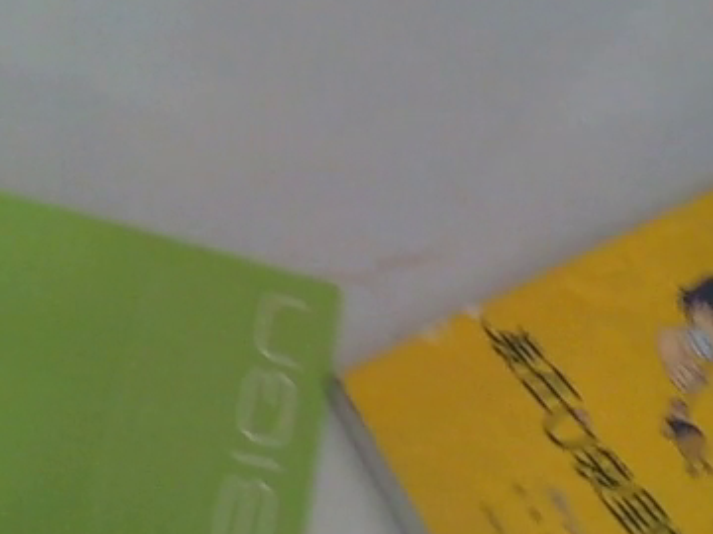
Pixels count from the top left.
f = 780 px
Of pixel <706, 442> and the green notebook at <2, 463>, the lower depth value goes to the green notebook at <2, 463>.
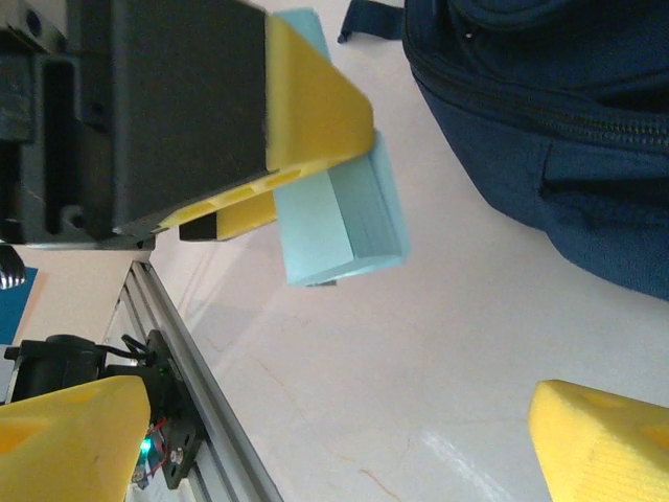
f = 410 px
Of the bag at <554, 116> and pixel <356, 215>, the lower depth value goes to pixel <356, 215>.
